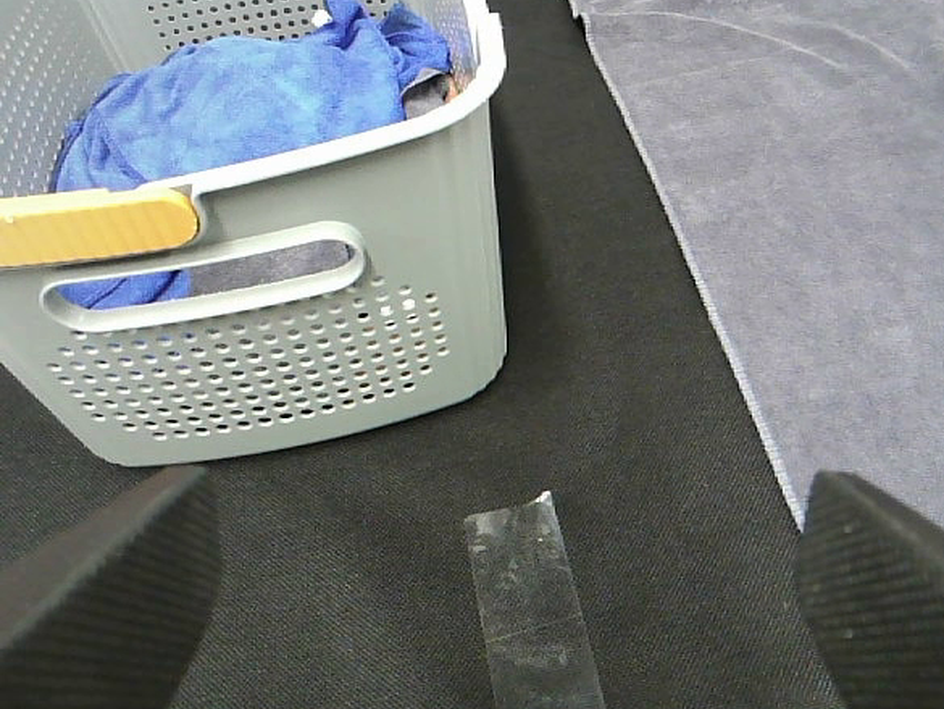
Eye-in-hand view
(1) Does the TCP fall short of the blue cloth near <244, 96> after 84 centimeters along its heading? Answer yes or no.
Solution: No.
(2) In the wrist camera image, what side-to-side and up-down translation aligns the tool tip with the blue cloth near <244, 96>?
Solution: Go 14.2 centimeters left and 2.9 centimeters up.
